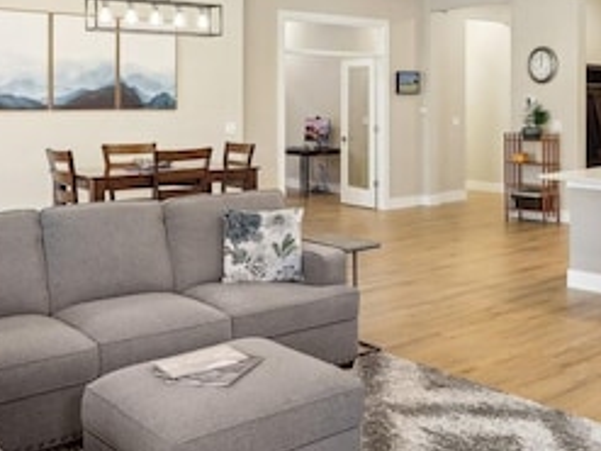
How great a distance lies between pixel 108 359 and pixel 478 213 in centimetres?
683

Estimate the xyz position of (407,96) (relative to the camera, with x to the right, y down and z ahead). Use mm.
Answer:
(1433, -1739, 10327)

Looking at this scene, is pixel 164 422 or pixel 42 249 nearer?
pixel 164 422

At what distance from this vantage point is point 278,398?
271cm

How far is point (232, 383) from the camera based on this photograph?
2.81 m

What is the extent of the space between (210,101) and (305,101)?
4.19m

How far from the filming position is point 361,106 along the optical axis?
10.8 metres

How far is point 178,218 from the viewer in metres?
4.34

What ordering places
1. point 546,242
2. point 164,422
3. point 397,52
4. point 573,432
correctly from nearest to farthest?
point 164,422, point 573,432, point 546,242, point 397,52

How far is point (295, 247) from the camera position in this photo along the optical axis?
429cm

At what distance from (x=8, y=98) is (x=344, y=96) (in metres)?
4.76

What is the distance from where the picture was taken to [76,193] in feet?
22.2

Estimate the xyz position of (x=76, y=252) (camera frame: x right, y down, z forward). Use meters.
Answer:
(-1.01, 0.10, 4.06)

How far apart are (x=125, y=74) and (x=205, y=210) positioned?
393 cm

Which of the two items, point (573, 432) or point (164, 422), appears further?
point (573, 432)

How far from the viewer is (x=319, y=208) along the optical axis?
10.6 metres

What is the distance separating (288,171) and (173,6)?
6945 millimetres

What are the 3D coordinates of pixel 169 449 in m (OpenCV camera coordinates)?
(-0.35, 0.64, 2.54)

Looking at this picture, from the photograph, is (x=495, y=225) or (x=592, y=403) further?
(x=495, y=225)

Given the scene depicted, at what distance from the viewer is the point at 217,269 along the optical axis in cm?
434

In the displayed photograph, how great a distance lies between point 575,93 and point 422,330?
4747 millimetres

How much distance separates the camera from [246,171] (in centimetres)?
690

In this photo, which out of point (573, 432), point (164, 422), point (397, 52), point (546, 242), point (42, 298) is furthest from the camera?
point (397, 52)
